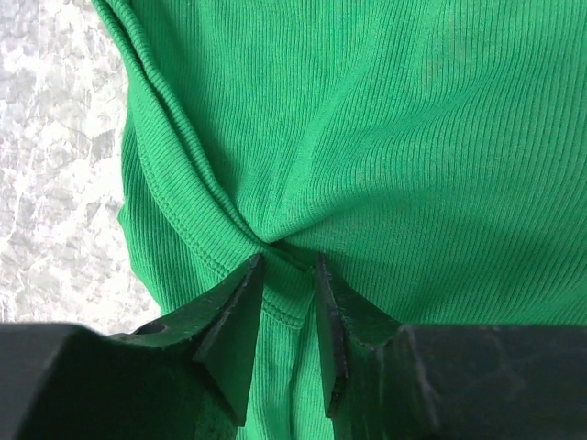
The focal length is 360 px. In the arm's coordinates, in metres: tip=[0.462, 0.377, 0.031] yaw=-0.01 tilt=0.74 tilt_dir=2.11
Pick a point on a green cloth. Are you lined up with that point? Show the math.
Green cloth: pixel (402, 137)
Where the gripper would land if it went straight down: (287, 262)
Error right in the picture ≈ 0.044 m
Error up in the picture ≈ 0.051 m
Picture right, in the arm's axes = (cos(yaw), sin(yaw)) = (cos(-0.01), sin(-0.01)) = (1.000, -0.010)
Picture up, in the arm's axes = (-sin(yaw), cos(yaw)) = (0.010, 1.000)
Move = error right × picture right + error up × picture up = 0.044 × (1.000, -0.010) + 0.051 × (0.010, 1.000) = (0.045, 0.051) m
Goal = tip + move = (0.462, 0.377) + (0.045, 0.051) = (0.507, 0.428) m
Length of the move = √(0.045² + 0.051²) = 0.068 m
Lined up (within 0.02 m)? 0.068 ≥ 0.02, so no
